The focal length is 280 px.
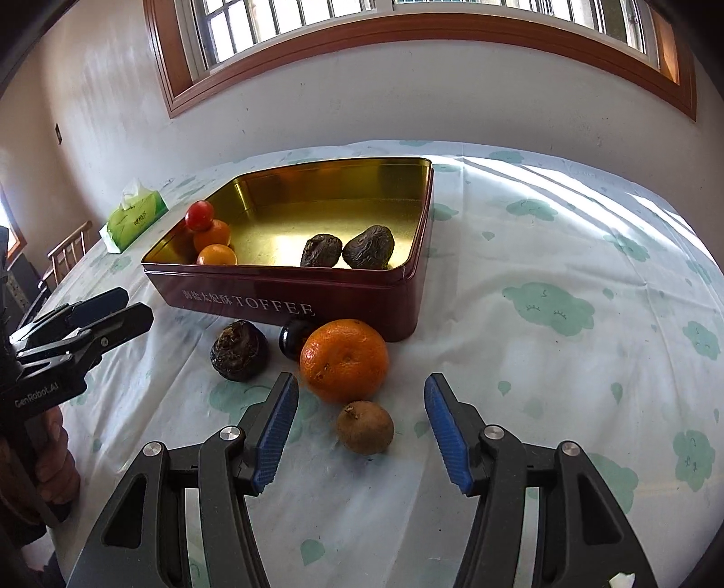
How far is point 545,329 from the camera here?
14.5 cm

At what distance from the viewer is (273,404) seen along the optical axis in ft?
0.303

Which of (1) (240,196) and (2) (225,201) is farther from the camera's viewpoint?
(1) (240,196)

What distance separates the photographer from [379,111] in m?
0.506

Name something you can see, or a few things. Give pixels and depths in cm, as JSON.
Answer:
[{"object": "small brown fruit", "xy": [364, 426], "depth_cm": 10.6}, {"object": "toffee tin", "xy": [290, 296], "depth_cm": 15.4}]

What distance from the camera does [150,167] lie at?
85.1 centimetres

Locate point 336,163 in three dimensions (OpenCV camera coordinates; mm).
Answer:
(-25, -150, 261)

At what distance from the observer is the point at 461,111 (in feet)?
1.459

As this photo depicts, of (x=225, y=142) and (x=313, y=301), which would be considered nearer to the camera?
(x=313, y=301)

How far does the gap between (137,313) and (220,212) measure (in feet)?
0.631

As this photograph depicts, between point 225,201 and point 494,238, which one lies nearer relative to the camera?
point 494,238

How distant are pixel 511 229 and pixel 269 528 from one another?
0.277 m

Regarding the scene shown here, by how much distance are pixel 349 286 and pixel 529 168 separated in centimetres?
37.3

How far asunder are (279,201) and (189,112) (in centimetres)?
76.1

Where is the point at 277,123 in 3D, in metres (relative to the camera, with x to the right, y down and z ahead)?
(-0.221, -0.490, 0.596)

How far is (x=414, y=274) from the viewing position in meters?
0.135

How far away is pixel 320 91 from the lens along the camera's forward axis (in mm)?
504

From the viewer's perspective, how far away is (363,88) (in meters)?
0.474
